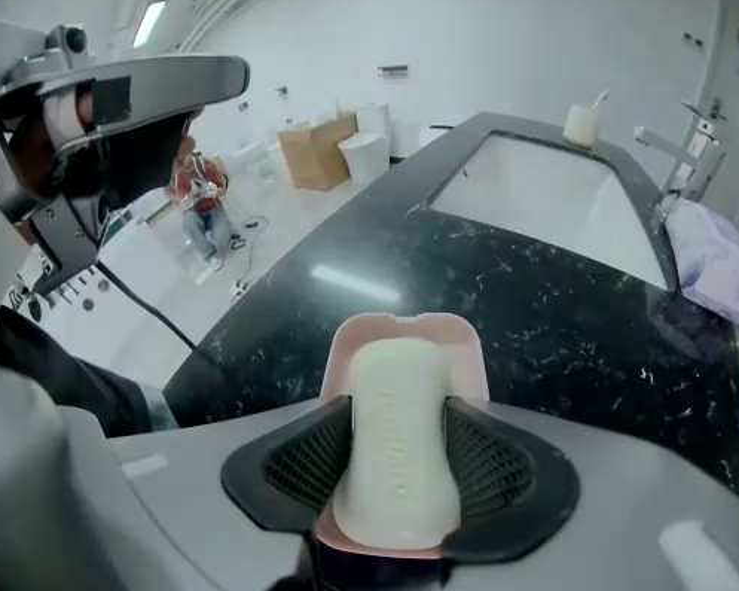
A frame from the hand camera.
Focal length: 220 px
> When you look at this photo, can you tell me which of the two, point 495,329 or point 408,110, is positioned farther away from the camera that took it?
point 408,110
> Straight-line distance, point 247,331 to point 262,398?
60 mm
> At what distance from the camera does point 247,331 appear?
176 mm
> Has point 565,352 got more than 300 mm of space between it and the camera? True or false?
false
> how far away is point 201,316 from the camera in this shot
1546 mm
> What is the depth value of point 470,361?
109 mm
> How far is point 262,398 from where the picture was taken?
140 mm
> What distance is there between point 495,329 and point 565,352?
52 mm
